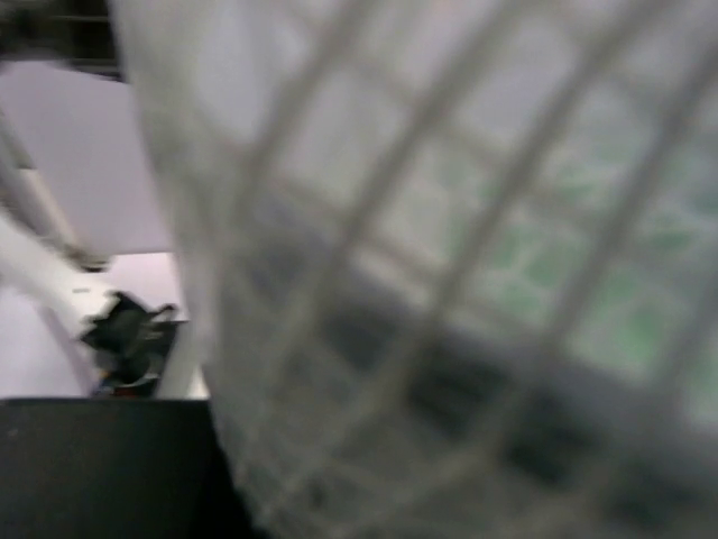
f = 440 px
How far from the spot at (x=74, y=361) is the spot at (x=10, y=175)? (Unit: cm) Leave out the unit.

34.5

I'm checking: the spot at (x=52, y=96) further than 30 cm from the camera?

yes

How much distance lies between the spot at (x=64, y=389) and the spot at (x=52, y=96), point to point? (Unit: cm) Leave out the unit.

45.5

Say the depth of the spot at (x=21, y=83). (Unit: cm) Leave out the unit.

66.4

Less than 32 cm between the lens and the spot at (x=62, y=148)?

no

What's the range from the camera to the spot at (x=74, y=361)? (Unit: cm) Leave out the unit.

70.2

